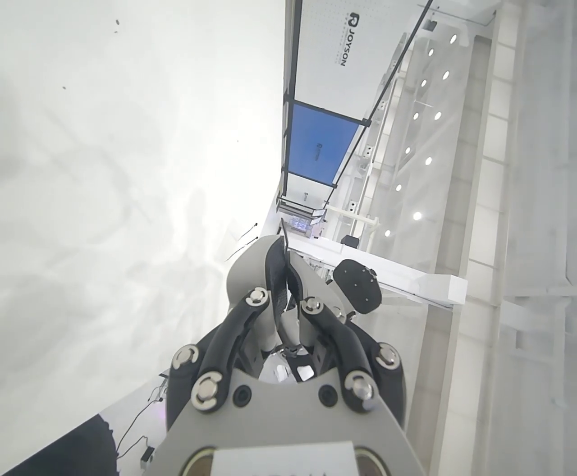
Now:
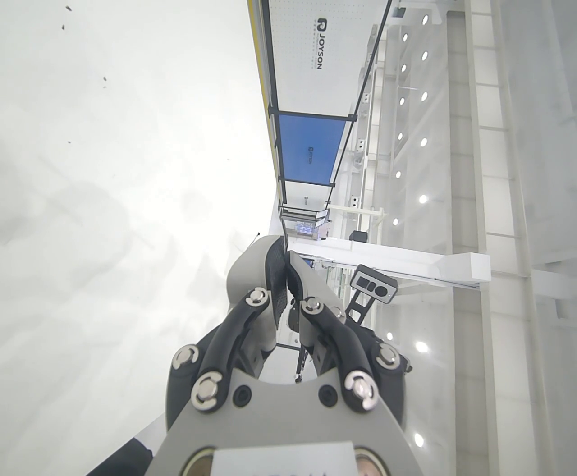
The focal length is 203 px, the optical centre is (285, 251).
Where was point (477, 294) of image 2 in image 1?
[449, 315]
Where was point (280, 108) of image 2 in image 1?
[296, 97]
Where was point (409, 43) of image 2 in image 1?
[434, 58]
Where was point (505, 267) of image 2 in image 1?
[479, 294]
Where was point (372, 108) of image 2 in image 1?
[386, 117]
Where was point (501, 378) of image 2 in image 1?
[457, 396]
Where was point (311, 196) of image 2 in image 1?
[312, 193]
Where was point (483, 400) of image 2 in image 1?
[437, 413]
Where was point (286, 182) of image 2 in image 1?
[289, 174]
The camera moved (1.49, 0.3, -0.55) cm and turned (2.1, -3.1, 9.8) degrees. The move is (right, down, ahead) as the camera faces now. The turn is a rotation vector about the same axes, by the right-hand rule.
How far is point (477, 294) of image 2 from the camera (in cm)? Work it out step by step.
In image 1: (449, 315)
Lens distortion: small
Corrected for the turn = (449, 315) rotated by (-2.1, 3.1, -9.8) degrees = (480, 295)
Shift in x = 480 - 477 = 3 px, too small to triangulate
Depth ≈ 333.3 cm
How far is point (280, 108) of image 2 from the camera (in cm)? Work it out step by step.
In image 1: (296, 97)
Lens distortion: small
Corrected for the turn = (296, 97) rotated by (-2.1, 3.1, -9.8) degrees = (281, 108)
Shift in x = 281 - 280 = 1 px, too small to triangulate
Depth ≈ 233.4 cm
